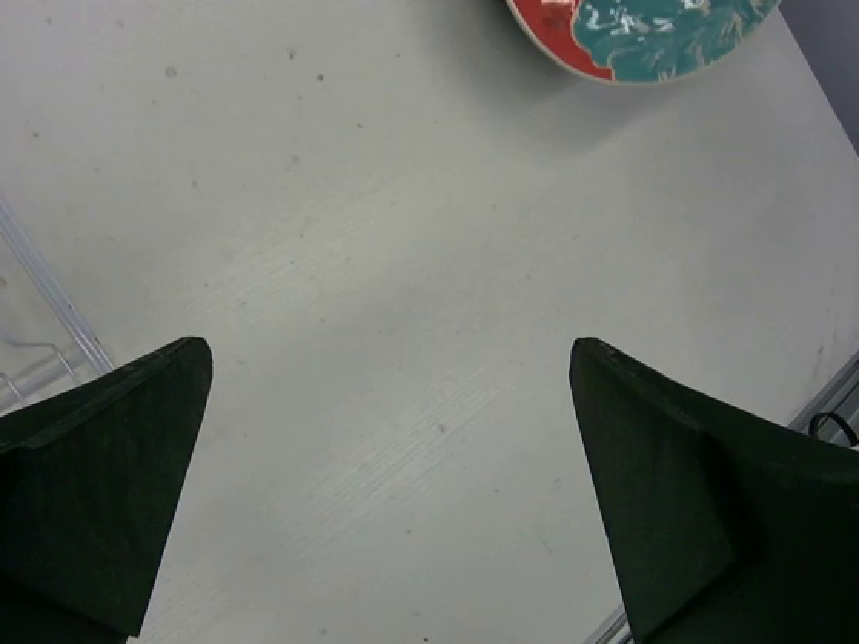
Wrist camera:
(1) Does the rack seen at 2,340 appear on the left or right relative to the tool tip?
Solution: left
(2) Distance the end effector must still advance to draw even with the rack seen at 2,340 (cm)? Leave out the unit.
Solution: 12.1
